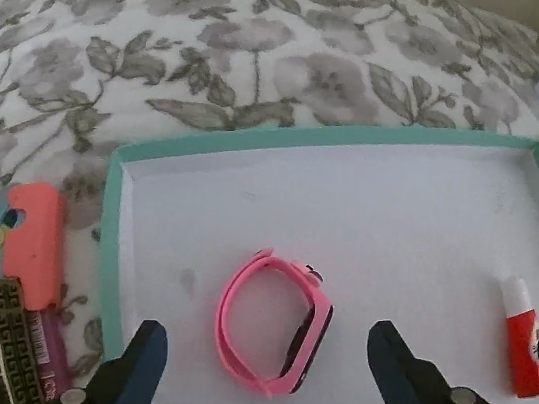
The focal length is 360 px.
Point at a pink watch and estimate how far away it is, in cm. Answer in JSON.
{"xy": [310, 334], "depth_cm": 14.9}
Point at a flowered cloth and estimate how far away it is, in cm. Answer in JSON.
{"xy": [25, 77], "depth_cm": 21.2}
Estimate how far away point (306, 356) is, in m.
0.145
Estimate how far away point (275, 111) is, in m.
0.210
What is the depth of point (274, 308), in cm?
17.1
